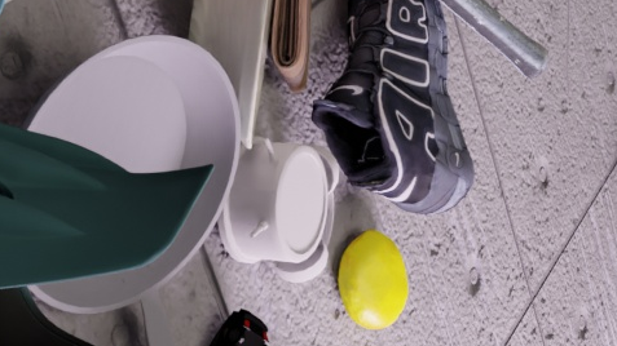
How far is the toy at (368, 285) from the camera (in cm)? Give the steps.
Edge pixels: (372, 229), (372, 330)
True size ~ 9.5 cm
Size in pixels = 330 - 229 = 101 px
Focal length ~ 1190 px
Depth = focal length * true size / size in pixels = 1190 * 9.5 / 101 = 111.9 cm
